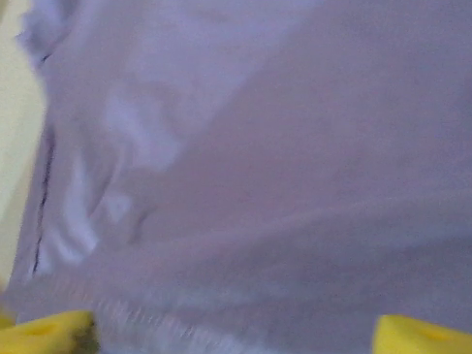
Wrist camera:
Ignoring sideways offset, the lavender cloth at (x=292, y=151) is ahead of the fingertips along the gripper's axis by 194 mm.
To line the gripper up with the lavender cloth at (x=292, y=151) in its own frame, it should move 41 mm to the right and 24 mm down.
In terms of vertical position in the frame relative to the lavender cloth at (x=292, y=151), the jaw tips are further down.
